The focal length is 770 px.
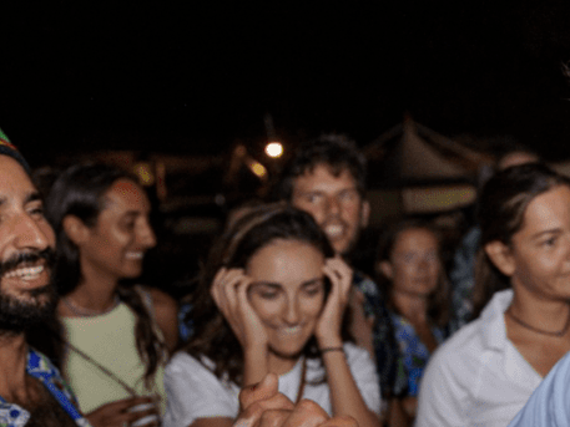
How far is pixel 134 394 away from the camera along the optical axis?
3.95m

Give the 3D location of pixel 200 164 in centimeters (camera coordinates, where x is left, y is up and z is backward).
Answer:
(181, 104, -1769)

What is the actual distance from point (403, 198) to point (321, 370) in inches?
514

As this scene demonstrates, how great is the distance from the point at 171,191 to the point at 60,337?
42.9 feet

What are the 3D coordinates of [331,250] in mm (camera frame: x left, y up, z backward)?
(-218, -176, -3580)

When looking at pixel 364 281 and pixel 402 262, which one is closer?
pixel 364 281

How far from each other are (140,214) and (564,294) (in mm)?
2470

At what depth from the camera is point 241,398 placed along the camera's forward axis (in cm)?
170

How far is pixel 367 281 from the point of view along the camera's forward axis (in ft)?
13.4

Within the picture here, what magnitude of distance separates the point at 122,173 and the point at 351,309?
5.45 feet

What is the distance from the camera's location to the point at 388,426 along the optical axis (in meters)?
3.91

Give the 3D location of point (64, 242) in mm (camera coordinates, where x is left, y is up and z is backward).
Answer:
(1158, -167, -4345)

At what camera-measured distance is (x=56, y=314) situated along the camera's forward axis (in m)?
4.12

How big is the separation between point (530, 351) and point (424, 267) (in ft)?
7.64

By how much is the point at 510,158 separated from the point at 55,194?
3240 mm

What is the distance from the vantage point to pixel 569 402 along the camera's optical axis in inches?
70.0

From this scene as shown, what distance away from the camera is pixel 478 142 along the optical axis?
1747cm

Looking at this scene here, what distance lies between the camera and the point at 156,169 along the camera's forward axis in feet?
54.1

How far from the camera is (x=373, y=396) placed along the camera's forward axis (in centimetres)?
326
